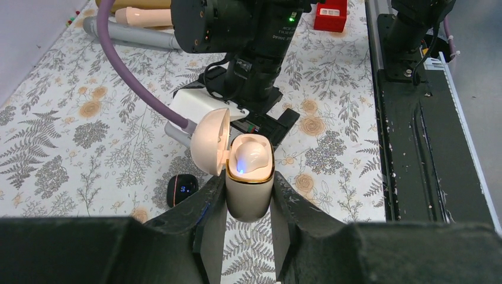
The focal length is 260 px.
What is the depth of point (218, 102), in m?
0.26
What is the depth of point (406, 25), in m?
0.46
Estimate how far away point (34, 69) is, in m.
0.54
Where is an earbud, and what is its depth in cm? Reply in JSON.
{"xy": [251, 156], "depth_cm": 11.3}
